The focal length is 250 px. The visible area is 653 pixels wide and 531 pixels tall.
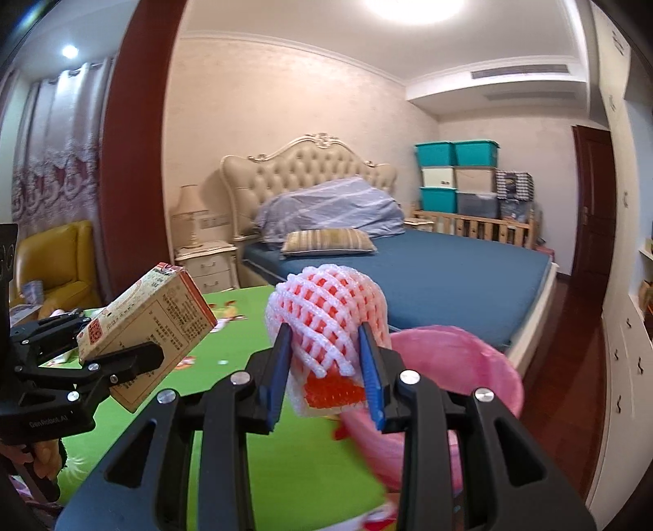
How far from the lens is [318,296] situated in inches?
5.09

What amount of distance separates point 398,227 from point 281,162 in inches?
49.21

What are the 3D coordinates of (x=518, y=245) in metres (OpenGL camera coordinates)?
(2.191, 0.271, -2.247)

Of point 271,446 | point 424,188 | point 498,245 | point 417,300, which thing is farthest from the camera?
point 424,188

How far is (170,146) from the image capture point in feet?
5.459

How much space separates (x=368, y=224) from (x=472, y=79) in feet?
8.505

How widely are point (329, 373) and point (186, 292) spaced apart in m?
0.111

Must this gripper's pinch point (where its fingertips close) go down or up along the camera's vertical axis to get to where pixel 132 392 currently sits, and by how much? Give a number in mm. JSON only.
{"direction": "down", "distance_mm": 46}

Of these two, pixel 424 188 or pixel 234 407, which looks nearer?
pixel 234 407

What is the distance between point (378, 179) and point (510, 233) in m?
1.738

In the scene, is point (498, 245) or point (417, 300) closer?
point (417, 300)

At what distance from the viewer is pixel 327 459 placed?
0.640ft

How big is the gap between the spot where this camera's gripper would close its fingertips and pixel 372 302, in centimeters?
3.3

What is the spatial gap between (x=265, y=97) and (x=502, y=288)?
2.503 m

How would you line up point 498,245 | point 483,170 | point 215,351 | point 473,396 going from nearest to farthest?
point 473,396 < point 215,351 < point 498,245 < point 483,170

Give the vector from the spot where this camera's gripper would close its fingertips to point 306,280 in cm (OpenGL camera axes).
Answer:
(-1.2, 3.0, -1.0)

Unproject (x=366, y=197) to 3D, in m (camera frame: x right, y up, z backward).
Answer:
(0.354, 0.613, -2.096)

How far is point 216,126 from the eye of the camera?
184.6 centimetres

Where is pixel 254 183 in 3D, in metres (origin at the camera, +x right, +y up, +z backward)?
(-0.623, 0.747, -2.047)

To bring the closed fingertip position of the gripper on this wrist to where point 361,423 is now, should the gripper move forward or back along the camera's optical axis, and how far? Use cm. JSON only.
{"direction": "forward", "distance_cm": 7.9}

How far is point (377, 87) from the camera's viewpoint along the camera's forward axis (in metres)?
2.727

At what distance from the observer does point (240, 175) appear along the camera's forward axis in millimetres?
1955

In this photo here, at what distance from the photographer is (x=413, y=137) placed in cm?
324.2

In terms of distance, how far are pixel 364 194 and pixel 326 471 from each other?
84.03 inches

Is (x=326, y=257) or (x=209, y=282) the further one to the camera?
(x=209, y=282)

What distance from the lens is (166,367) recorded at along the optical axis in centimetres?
13.7

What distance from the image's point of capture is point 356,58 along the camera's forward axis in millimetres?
2395
